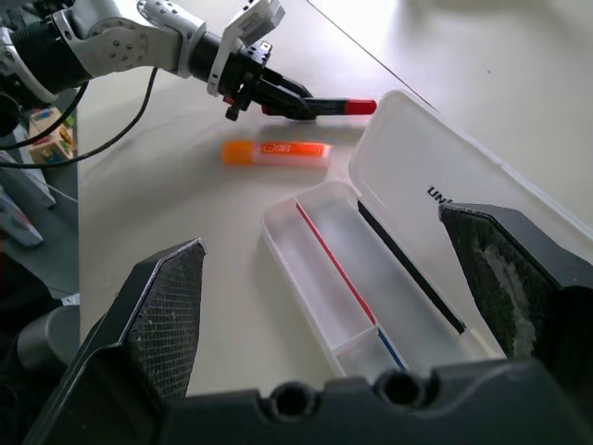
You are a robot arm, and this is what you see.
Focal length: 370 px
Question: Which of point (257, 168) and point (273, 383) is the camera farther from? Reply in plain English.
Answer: Of point (257, 168) and point (273, 383), the one with the larger depth is point (257, 168).

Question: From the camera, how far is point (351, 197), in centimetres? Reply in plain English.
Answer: The z-distance from the camera to point (351, 197) is 32.7 cm.

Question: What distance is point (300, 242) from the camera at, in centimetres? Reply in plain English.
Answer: Point (300, 242) is at a depth of 30.4 cm.

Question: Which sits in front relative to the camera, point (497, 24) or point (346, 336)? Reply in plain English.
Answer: Between point (497, 24) and point (346, 336), the one more in the foreground is point (346, 336).

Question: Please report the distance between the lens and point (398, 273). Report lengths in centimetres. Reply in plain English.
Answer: From where the picture was taken, point (398, 273) is about 28.0 cm away.

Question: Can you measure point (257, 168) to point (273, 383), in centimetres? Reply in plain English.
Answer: The Euclidean distance from point (257, 168) to point (273, 383) measures 20.6 cm.

